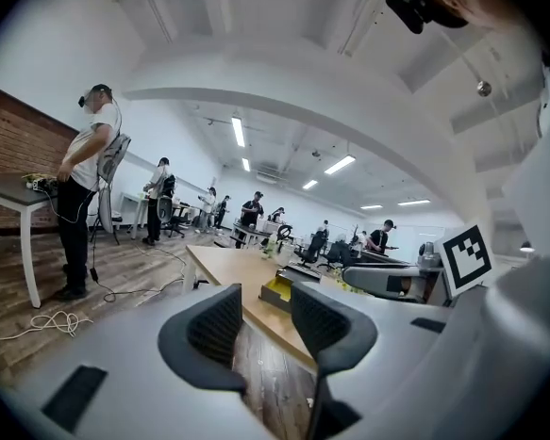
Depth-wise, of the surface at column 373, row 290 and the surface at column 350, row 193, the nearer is the surface at column 373, row 290.
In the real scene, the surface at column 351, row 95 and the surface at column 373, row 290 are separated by 1.98 metres, point to point.
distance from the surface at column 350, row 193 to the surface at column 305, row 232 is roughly 2.62 metres
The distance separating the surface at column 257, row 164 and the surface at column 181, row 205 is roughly 3.45 metres.
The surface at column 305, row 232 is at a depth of 5.73 metres.
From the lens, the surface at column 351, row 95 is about 1.20 metres away.
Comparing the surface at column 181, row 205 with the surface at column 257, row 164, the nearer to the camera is the surface at column 181, row 205.
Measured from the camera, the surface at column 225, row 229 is 5.60 metres away.
